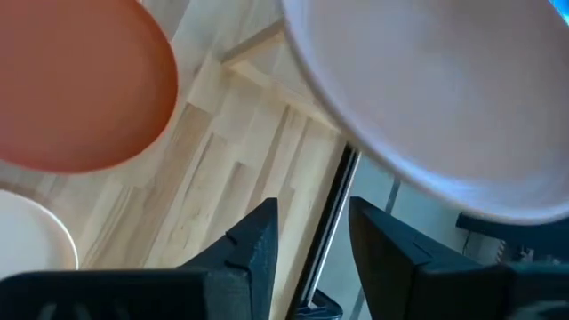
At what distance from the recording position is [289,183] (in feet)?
1.505

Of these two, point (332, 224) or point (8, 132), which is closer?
point (8, 132)

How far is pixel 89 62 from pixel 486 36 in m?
0.357

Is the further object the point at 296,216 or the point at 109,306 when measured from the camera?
the point at 296,216

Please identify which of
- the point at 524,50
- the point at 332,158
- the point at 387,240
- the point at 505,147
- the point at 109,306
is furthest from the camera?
the point at 332,158

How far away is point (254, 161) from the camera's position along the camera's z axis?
422mm

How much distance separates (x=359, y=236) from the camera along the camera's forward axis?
9.3 centimetres

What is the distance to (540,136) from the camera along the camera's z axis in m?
0.161

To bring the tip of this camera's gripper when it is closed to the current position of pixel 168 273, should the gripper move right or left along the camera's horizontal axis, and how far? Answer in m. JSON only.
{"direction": "left", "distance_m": 0.025}

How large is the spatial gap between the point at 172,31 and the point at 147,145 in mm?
144

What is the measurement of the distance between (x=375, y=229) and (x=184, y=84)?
339 mm

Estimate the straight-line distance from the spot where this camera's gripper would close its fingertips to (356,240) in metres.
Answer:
0.020

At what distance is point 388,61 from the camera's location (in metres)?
0.149

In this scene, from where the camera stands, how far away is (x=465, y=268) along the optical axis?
5.8cm

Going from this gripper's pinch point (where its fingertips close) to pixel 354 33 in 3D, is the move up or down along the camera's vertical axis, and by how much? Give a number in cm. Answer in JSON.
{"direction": "up", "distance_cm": 8.1}

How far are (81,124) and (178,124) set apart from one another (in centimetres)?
10.0

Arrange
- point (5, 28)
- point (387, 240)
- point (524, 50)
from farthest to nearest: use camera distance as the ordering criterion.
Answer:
point (5, 28), point (524, 50), point (387, 240)

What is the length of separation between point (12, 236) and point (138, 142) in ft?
0.478

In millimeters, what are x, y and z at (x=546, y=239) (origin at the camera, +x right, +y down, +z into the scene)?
(1829, 561, 2038)

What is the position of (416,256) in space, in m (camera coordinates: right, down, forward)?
(0.028, 0.021, 0.064)

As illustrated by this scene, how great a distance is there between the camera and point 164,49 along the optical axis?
32.0cm

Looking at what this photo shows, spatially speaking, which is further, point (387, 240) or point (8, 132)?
point (8, 132)

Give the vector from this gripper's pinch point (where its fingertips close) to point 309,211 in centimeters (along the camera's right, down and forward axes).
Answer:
(2.3, 6.6, 37.7)

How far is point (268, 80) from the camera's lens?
0.419m

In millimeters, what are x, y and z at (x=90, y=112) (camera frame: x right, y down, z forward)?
(-211, -51, 302)

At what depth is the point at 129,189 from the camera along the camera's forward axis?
1.099 feet

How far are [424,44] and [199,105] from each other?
28.3 centimetres
